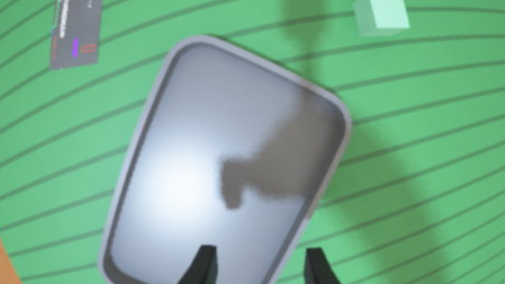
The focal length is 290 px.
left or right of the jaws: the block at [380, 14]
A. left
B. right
B. right
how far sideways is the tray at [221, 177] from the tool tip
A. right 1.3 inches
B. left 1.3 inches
B. left 1.3 inches
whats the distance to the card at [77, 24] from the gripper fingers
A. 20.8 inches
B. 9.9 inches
B. 9.9 inches
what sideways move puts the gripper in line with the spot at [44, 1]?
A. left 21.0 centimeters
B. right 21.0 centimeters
A. left 21.0 centimeters
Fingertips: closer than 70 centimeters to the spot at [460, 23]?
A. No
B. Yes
B. Yes
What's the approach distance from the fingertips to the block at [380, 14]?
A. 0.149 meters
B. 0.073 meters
B. 0.073 meters
